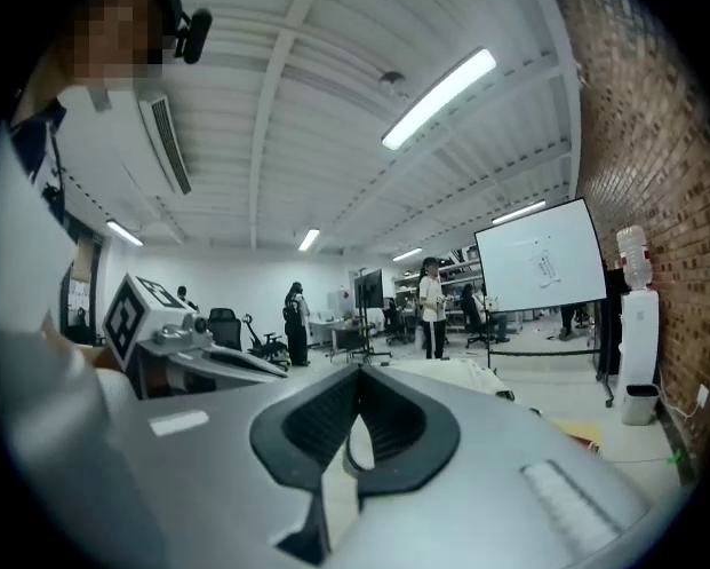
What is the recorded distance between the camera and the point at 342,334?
405.0 cm

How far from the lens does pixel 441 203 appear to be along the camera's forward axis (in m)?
3.029

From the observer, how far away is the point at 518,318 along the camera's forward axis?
9.664ft

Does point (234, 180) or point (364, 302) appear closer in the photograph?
point (234, 180)

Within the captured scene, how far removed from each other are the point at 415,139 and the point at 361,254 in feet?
12.310

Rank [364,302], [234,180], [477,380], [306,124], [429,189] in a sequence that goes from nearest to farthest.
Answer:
[477,380] → [306,124] → [234,180] → [429,189] → [364,302]

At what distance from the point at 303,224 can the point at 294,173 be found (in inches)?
62.67

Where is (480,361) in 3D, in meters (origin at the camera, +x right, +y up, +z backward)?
(1.899, -1.182, -2.129)

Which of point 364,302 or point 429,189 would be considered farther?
point 364,302

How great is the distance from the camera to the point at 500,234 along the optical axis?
140.2 centimetres

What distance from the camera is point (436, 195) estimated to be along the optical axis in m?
2.844

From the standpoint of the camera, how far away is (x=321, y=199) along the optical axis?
2837mm

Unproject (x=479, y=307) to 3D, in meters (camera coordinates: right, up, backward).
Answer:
(2.310, -0.438, -2.748)

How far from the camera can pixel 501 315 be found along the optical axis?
104.42 inches

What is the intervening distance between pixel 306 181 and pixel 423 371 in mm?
2773

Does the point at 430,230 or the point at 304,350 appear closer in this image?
the point at 304,350

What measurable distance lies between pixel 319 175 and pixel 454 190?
2419 mm

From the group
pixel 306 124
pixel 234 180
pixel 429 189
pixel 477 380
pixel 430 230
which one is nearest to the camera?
pixel 477 380

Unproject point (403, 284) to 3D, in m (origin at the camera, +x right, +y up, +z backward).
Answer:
(1.545, -0.002, -5.389)

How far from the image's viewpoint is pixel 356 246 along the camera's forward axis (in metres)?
4.998

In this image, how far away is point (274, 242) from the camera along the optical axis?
4287 mm

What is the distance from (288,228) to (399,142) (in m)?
3.123

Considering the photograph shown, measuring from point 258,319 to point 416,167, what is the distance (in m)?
4.532
